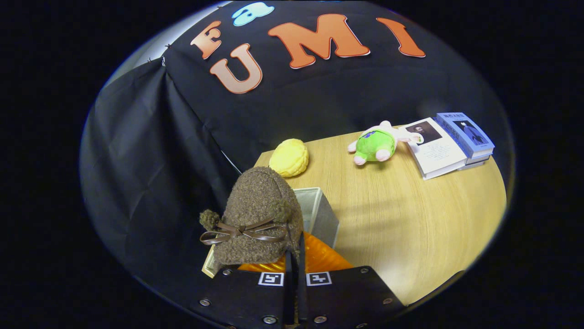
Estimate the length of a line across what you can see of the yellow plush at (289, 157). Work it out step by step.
Physical size ≈ 14.0 cm
Edges: (276, 147), (306, 169)
Apparent size = √((306 − 276)² + (169 − 147)²) = 37 px
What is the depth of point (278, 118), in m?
0.716
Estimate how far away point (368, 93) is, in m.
0.510
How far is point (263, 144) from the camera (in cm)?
86.0
